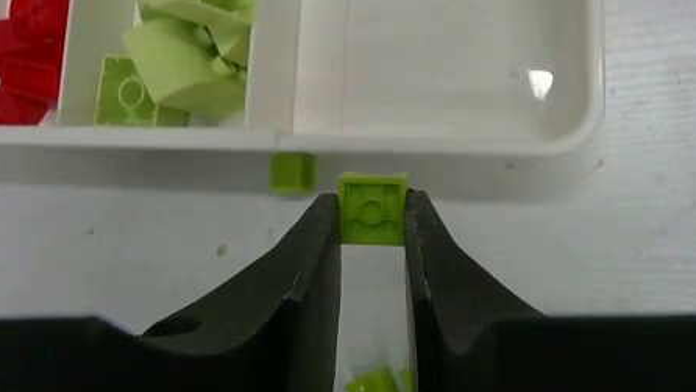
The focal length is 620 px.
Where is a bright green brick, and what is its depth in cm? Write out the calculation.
Pixel: (370, 199)
Edge pixels: (372, 175), (372, 244)
Apparent span = 244 - 175 = 69 px
True span ≈ 1.6 cm
Distance = focal length × true span / apparent span = 620 × 1.6 / 69 = 14.4 cm
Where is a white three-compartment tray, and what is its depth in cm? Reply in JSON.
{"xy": [429, 16], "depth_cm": 25.2}
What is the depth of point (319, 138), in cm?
19.7
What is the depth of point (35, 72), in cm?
27.8
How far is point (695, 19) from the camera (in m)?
0.225
